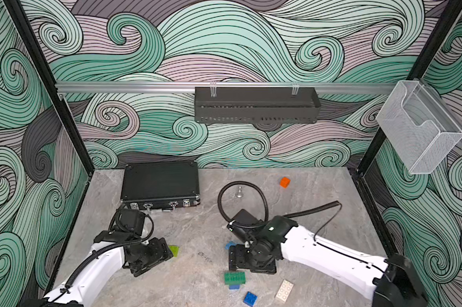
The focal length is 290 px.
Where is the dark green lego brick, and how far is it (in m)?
(230, 278), 0.866 m
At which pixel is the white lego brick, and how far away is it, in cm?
(285, 288), 88.4 cm
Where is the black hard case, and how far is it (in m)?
(180, 186), 1.105 m
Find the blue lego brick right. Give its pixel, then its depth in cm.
(249, 298), 86.1 cm
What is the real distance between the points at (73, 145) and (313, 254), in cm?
101.2
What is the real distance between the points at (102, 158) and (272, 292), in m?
0.887
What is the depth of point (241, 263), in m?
0.738
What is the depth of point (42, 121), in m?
0.940
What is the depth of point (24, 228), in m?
0.858
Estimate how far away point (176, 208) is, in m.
1.090
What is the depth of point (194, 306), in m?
0.867
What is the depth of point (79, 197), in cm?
119.5
